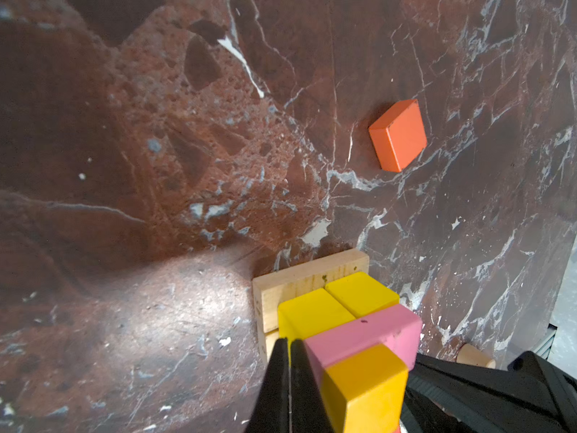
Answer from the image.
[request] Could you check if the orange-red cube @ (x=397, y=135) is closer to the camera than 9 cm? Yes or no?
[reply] No.
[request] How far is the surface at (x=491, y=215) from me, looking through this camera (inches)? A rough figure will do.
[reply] Approximately 10 in.
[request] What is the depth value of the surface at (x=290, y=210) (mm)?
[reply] Somewhere near 138 mm.
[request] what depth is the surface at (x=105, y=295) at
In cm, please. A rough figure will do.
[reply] 11 cm or so.
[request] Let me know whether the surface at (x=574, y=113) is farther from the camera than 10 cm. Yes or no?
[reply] Yes.
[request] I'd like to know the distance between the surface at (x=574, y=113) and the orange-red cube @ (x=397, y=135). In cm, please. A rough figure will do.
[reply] My estimate is 34 cm.
